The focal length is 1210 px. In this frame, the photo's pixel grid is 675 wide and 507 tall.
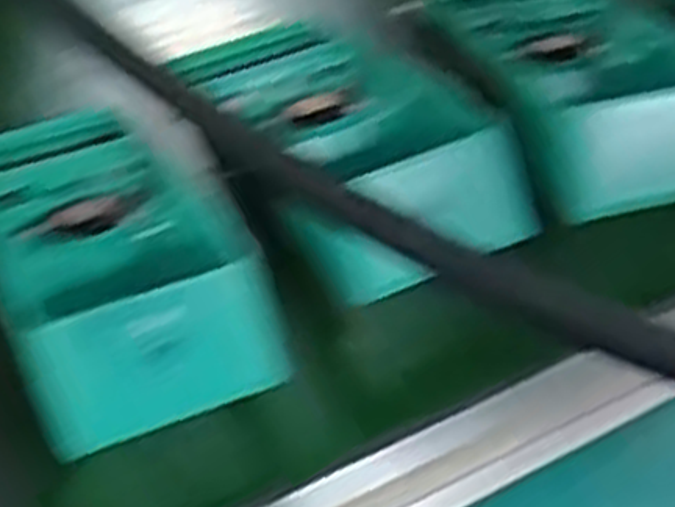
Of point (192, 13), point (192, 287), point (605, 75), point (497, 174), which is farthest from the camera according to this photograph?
point (192, 13)

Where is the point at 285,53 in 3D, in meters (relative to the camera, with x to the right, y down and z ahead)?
(-0.025, -0.095, 0.585)

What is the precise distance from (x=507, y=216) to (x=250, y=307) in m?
0.12

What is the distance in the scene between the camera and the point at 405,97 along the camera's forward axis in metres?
0.52

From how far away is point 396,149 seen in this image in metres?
0.49

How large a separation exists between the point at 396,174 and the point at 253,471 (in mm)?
133

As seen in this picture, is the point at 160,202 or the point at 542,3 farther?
the point at 542,3

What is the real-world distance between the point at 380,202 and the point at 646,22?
169 mm

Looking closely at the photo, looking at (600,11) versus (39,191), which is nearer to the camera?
(39,191)

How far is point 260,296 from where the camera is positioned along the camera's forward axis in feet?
1.40

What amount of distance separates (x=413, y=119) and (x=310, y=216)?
0.06 meters

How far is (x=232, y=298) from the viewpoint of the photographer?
16.65 inches

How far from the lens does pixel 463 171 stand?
0.48 m

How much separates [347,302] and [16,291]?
12.9cm

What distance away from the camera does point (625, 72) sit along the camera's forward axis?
537 millimetres

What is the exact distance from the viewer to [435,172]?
0.48 m

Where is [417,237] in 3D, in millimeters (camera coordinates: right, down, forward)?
(32, -7, 486)

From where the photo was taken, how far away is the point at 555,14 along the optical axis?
1.929ft

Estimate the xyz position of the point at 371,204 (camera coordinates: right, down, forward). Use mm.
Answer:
(14, -20, 490)

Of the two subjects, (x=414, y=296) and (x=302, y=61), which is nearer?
(x=414, y=296)

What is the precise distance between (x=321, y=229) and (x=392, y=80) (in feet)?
0.27

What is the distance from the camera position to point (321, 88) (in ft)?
1.80

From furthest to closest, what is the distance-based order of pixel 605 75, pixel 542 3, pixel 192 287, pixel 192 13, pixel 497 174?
pixel 192 13 > pixel 542 3 > pixel 605 75 > pixel 497 174 > pixel 192 287
